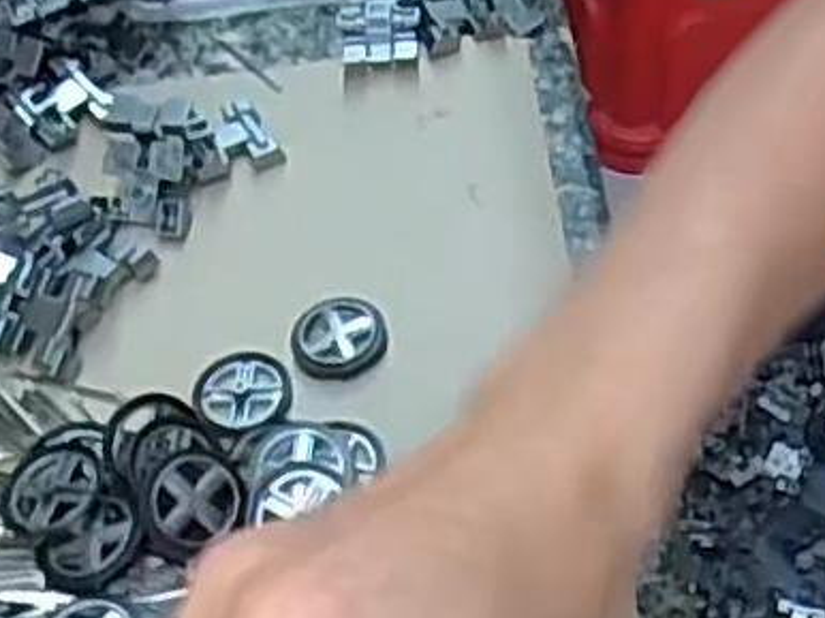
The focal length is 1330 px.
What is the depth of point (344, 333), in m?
0.39
